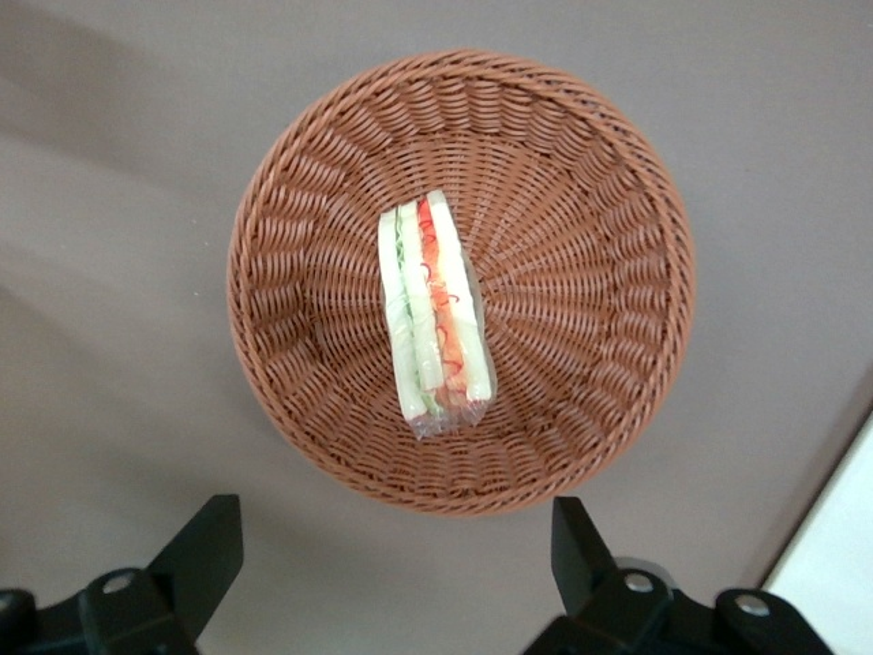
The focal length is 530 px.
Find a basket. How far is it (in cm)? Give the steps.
Pixel: (588, 206)
Endpoints: (267, 413), (656, 154)
Apparent span = √((656 - 267)² + (413 - 154)²) = 467 px
Actual span ≈ 29.1 cm
Distance = focal length · actual span / apparent span = 530 · 29.1 / 467 = 33.0 cm
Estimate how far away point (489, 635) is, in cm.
44.0
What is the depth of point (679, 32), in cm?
34.8
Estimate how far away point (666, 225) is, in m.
0.313
